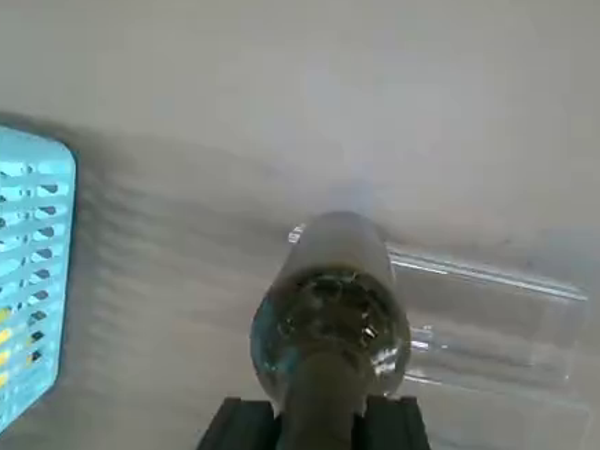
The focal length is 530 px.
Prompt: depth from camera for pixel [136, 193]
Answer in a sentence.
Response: It's 53.0 centimeters away.

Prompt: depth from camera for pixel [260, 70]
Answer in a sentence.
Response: It's 50.3 centimeters away.

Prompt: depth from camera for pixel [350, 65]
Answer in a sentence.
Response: It's 49.3 centimeters away.

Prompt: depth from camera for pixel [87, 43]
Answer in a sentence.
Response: It's 52.0 centimeters away.

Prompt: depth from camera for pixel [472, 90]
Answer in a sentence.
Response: It's 48.1 centimeters away.

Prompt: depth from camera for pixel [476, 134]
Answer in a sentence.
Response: It's 48.5 centimeters away.

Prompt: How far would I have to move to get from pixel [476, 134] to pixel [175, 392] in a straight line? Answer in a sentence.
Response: The distance is about 39.2 centimeters.

